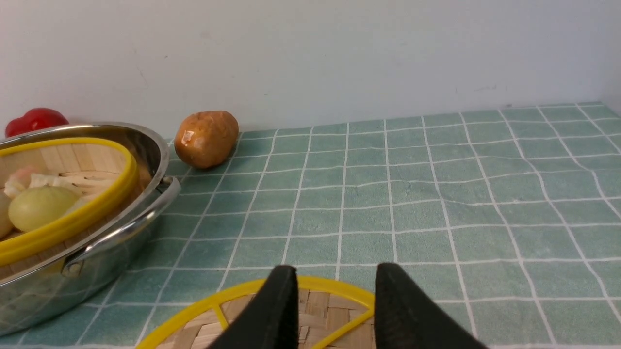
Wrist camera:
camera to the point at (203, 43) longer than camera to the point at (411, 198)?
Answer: Yes.
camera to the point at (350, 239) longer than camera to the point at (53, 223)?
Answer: Yes.
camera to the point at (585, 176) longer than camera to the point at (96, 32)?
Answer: No.
